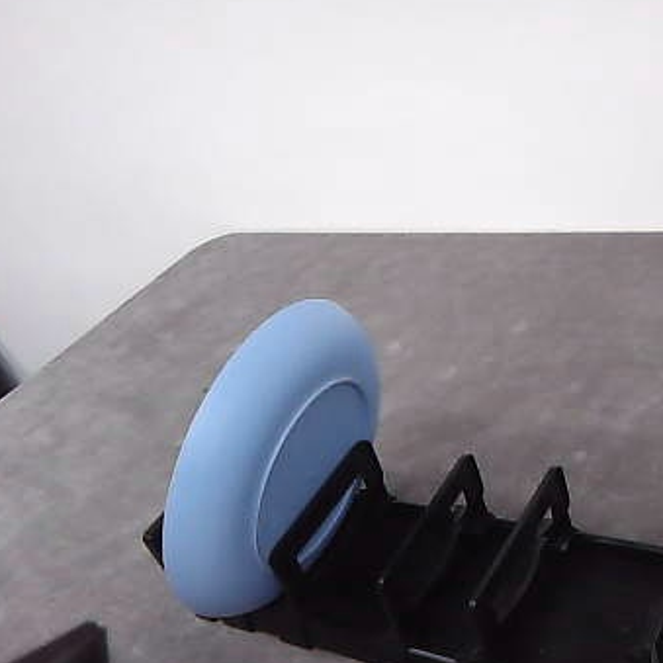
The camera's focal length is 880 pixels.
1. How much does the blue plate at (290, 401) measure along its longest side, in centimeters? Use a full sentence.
At its longest, the blue plate at (290, 401) measures roughly 18.6 cm.
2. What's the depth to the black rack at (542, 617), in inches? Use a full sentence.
Relative to the camera, the black rack at (542, 617) sits at a depth of 19.9 in.
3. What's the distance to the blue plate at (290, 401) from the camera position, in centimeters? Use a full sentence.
The blue plate at (290, 401) lies at roughly 46.8 cm from the camera.
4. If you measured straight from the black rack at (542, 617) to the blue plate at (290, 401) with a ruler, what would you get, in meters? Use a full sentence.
The distance from the black rack at (542, 617) to the blue plate at (290, 401) is 0.188 m.
